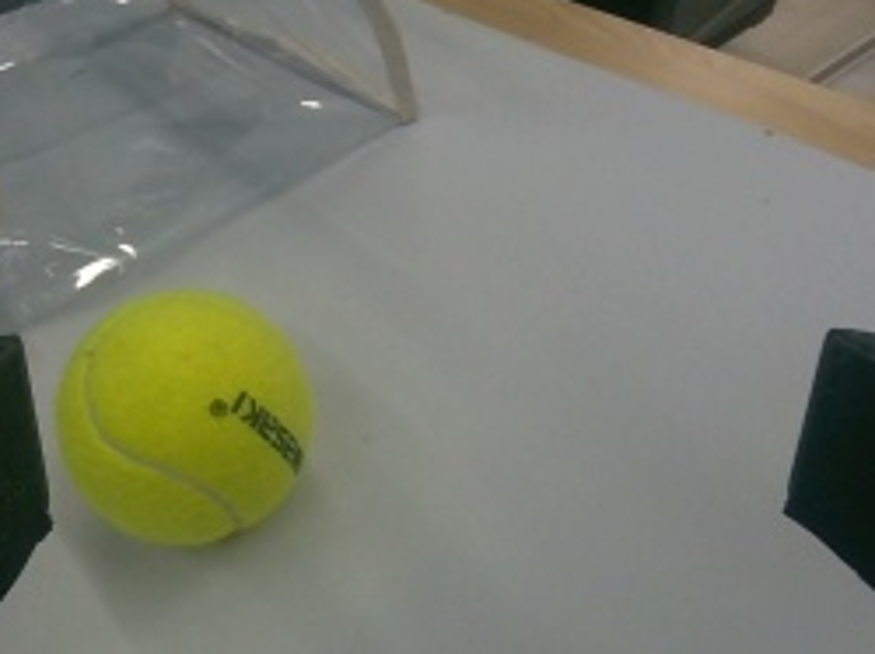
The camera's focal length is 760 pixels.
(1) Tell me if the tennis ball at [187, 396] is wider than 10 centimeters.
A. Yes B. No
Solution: B
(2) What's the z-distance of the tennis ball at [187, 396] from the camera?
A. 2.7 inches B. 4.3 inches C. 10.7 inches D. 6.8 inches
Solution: D
